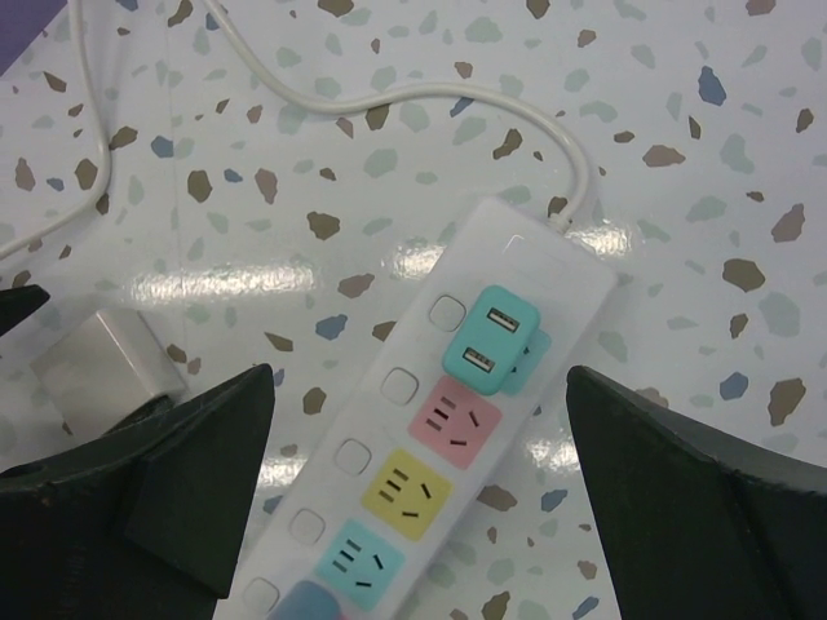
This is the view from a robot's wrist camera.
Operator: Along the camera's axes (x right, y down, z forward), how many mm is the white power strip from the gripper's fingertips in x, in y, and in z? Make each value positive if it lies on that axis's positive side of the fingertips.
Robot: (-1, 40, 94)
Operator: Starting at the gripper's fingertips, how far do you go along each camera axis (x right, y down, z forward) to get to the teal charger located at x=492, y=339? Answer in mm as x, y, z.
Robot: (28, -10, 47)
